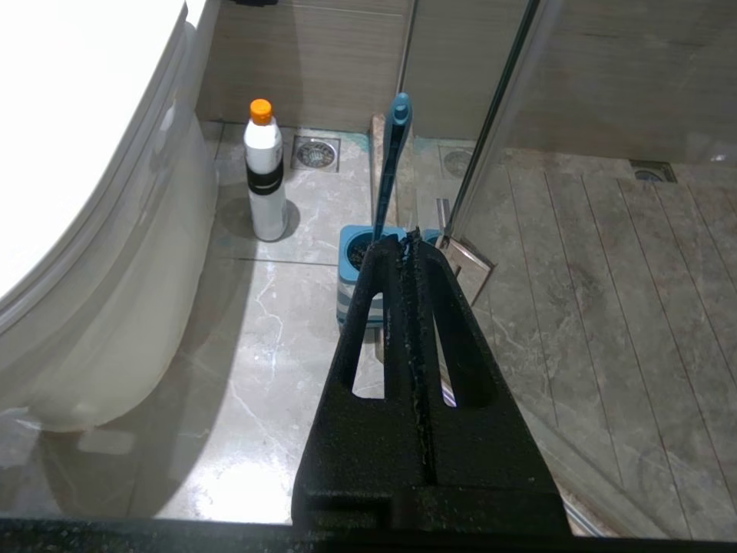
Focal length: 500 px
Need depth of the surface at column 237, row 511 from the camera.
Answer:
64.6 centimetres.
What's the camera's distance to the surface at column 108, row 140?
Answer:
40.4 centimetres.
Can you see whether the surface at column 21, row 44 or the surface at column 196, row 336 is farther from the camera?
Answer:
The surface at column 196, row 336.
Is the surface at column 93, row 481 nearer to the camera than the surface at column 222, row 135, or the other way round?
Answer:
The surface at column 93, row 481.
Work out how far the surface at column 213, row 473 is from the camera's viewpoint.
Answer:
67.1 centimetres.
